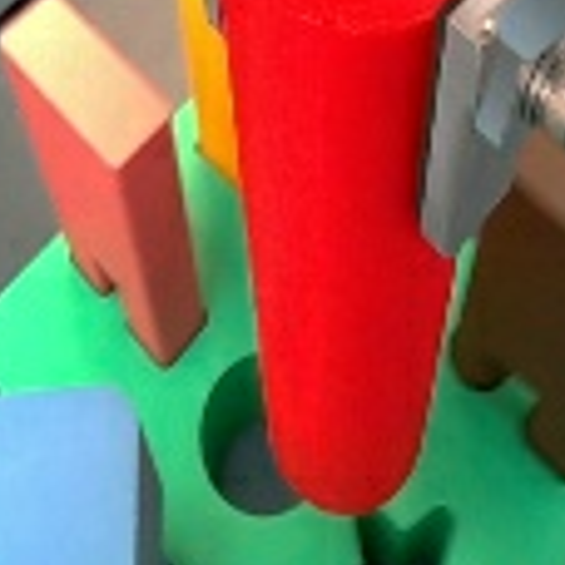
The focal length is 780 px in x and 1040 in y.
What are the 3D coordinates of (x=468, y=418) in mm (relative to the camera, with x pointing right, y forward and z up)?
(74, 308, -41)

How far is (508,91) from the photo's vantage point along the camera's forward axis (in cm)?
10.6

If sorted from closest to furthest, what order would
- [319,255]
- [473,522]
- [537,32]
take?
1. [537,32]
2. [319,255]
3. [473,522]

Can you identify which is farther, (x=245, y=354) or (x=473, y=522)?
(x=245, y=354)

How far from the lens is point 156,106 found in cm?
24.5

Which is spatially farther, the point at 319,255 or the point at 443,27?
the point at 319,255

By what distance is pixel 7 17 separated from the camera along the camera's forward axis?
0.475 metres

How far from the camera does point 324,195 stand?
13.9cm

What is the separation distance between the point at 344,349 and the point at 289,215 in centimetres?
3.5

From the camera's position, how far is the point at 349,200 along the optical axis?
0.457 feet

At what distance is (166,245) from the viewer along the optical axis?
0.278m

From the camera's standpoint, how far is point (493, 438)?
12.01 inches

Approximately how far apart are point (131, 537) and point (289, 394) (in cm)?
4.6

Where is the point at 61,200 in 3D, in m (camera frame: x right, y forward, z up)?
(-0.085, 0.302, 0.024)

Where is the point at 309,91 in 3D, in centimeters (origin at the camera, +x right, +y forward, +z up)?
(0.4, 12.4, 2.3)

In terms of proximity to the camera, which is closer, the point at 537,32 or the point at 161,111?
the point at 537,32

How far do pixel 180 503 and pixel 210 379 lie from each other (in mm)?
40

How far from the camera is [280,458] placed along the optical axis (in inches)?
9.43

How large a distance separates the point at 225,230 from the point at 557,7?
0.254m

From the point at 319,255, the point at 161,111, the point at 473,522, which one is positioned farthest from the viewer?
the point at 473,522

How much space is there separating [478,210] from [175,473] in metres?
0.196

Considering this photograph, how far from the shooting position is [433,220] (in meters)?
0.135

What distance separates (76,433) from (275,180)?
88 mm
